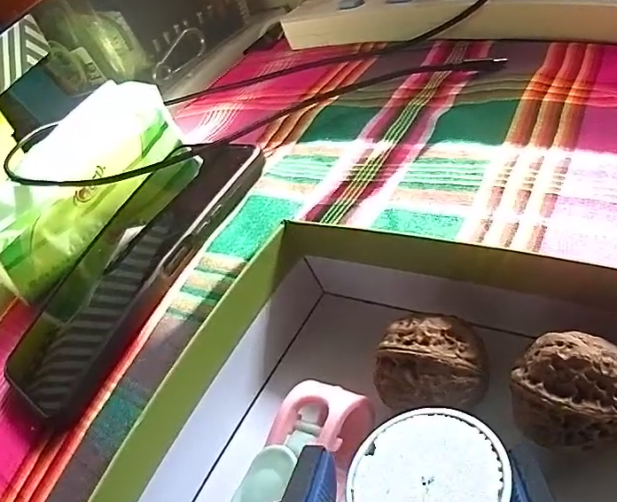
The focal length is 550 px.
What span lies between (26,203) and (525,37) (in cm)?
29.1

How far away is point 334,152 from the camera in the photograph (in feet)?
0.850

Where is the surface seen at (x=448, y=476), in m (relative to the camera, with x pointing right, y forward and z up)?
(0.026, 0.095, -0.043)

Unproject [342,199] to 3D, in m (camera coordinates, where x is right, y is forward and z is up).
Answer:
(0.014, 0.228, 0.022)

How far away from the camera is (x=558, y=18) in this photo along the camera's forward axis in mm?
255

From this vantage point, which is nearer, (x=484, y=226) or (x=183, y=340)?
(x=484, y=226)

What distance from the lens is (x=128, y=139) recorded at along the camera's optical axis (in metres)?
0.289

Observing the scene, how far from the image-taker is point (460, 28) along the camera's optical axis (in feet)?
0.979

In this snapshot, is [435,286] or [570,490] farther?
[435,286]

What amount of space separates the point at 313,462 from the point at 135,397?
0.115 meters

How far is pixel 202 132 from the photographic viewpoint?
0.341 m

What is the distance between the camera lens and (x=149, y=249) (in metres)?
0.251

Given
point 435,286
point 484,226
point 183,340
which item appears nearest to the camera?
point 435,286

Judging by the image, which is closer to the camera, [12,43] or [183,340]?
[183,340]

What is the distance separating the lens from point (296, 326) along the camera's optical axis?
18.0cm

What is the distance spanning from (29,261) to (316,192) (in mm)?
159

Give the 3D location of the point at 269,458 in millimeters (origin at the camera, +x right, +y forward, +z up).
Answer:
(-11, 126, -50)

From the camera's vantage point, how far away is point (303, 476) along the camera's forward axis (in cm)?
10.2

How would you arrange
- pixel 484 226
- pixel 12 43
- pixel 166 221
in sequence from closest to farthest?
pixel 484 226, pixel 166 221, pixel 12 43

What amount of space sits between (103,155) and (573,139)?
235 mm

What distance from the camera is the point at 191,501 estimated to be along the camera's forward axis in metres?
0.150

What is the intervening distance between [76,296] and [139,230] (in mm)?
48

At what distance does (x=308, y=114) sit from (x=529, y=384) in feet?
0.724
